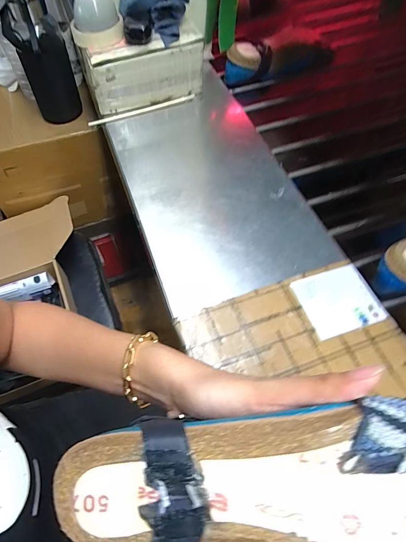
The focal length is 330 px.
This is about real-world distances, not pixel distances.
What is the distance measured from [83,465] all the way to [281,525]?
0.346 feet

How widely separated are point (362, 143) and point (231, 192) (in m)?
0.302

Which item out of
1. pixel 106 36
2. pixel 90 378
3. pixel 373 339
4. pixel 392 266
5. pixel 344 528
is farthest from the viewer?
pixel 106 36

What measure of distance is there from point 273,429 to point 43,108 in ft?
2.659

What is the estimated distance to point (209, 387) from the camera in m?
0.204

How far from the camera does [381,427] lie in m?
0.164

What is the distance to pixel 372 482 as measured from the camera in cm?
15.9

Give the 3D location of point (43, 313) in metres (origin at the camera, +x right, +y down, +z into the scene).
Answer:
(-0.159, 0.042, 0.310)

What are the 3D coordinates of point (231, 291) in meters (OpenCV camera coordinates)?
(0.033, 0.027, 0.412)

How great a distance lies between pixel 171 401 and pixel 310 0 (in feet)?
3.609

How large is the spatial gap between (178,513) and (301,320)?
0.270 meters

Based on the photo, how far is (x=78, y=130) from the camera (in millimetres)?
712

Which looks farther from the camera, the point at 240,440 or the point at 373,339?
the point at 373,339

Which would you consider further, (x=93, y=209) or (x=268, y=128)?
(x=93, y=209)

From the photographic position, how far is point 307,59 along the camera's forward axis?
743mm

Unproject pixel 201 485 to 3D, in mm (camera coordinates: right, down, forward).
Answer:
(-1, 112, 166)

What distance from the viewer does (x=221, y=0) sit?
0.644 metres

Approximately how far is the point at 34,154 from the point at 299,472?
30.44 inches

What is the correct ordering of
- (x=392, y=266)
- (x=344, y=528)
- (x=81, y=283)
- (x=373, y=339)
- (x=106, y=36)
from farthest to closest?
(x=81, y=283), (x=106, y=36), (x=392, y=266), (x=373, y=339), (x=344, y=528)

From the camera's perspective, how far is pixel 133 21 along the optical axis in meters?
0.530

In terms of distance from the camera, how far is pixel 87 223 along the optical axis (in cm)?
94.9

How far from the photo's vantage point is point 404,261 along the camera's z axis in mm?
432
